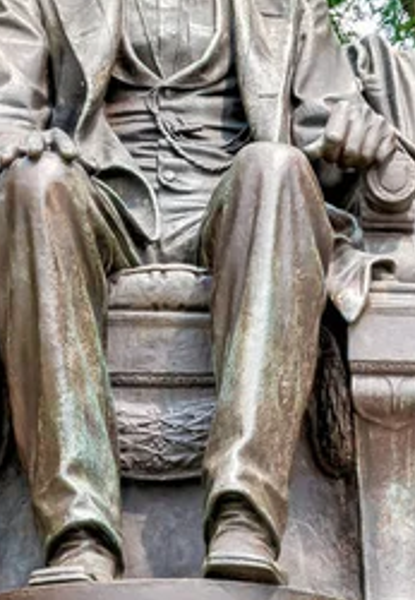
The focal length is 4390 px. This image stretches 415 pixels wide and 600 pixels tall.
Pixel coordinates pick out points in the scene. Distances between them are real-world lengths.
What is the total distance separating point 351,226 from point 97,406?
3.75ft

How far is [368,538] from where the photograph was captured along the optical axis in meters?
10.8

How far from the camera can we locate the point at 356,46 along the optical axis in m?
12.2

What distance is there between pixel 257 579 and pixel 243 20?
258 cm

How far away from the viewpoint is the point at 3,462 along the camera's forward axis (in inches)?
429

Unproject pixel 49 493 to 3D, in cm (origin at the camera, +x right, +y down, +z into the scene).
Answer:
(-36, 44, 1001)

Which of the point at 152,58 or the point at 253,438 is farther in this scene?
the point at 152,58

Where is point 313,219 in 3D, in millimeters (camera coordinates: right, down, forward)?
(250, -191, 10441)

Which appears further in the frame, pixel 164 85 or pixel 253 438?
pixel 164 85

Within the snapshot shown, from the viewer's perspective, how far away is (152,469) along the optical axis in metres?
10.6

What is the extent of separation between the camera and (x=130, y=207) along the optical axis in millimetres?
11367

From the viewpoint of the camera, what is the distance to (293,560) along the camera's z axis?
35.4 ft

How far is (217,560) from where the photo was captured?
9.61 metres

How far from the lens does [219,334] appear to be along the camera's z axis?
10.4 meters

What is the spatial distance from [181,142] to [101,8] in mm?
437

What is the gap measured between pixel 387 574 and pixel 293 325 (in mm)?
806

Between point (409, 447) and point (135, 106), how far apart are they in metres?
1.48

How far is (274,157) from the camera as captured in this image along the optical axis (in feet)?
34.0

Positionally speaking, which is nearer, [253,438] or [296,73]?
[253,438]

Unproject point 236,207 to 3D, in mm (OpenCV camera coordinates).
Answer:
(68, -218, 10368)

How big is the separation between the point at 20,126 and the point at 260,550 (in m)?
2.10
